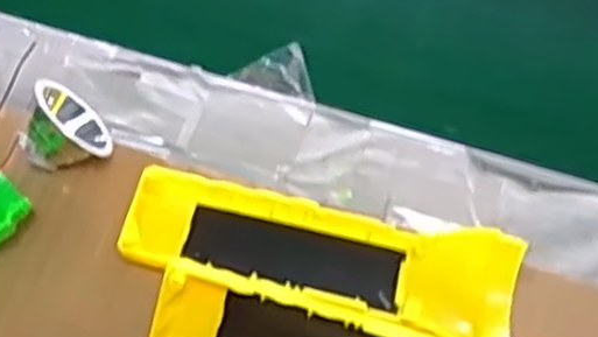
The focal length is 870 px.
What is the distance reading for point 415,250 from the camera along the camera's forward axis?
0.373m

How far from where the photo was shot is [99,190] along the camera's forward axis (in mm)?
387

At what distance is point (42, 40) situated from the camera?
0.424 m

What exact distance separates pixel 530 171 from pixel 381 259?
0.096 metres

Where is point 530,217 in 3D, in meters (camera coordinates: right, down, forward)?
(0.104, 0.022, 0.412)

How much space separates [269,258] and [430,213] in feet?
0.261

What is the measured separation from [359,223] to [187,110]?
0.334 feet

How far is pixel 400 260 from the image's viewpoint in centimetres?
37.6

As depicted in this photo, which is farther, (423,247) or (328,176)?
(328,176)

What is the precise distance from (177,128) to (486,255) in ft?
0.492

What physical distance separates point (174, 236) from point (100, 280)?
0.037 meters

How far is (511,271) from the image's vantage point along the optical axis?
376 mm

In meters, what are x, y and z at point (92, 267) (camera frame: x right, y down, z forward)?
(-0.090, 0.043, 0.373)

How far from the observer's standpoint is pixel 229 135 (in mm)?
413

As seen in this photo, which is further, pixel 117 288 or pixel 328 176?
pixel 328 176

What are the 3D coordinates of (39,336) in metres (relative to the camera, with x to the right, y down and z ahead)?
(-0.108, 0.070, 0.356)

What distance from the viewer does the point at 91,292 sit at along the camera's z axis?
36.8cm

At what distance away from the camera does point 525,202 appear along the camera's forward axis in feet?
1.363

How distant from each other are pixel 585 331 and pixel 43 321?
228 millimetres

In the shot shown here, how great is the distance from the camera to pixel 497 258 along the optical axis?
375 millimetres
